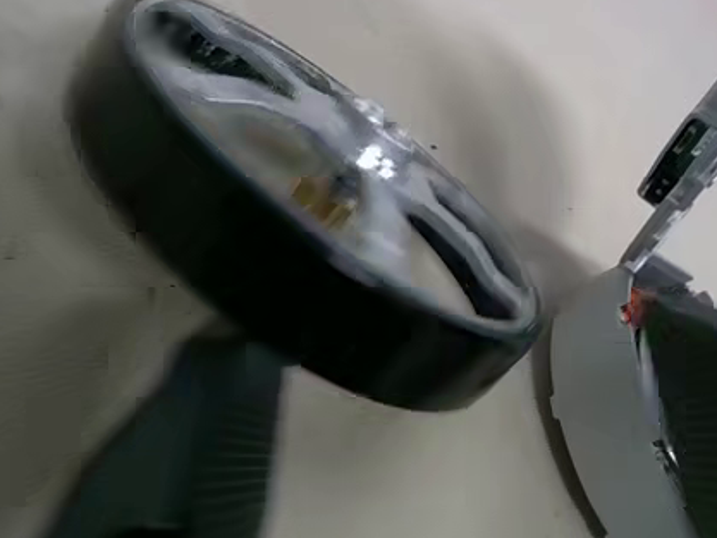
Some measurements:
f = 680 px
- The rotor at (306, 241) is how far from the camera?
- About 3.0 in.
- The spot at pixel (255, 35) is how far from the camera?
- About 5.2 in.
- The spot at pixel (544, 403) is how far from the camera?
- About 6.9 in.
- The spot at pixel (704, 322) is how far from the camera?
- About 3.3 in.
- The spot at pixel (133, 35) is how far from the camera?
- About 3.7 in.
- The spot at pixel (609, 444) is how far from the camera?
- About 6.1 in.
